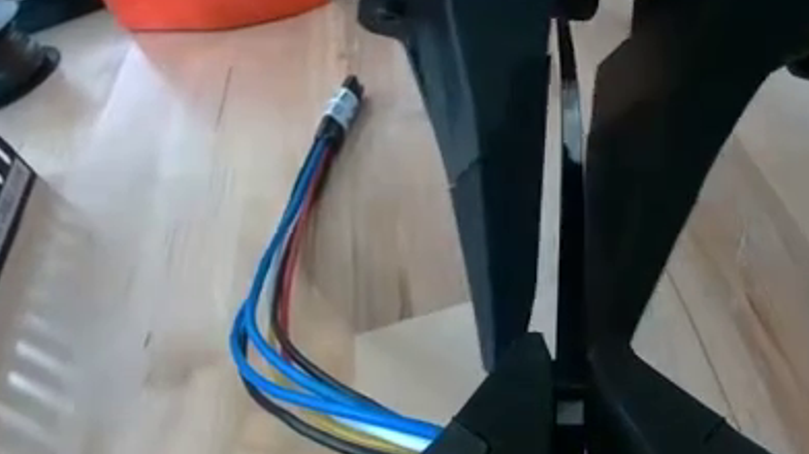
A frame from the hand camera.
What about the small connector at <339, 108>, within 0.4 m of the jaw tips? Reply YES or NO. YES
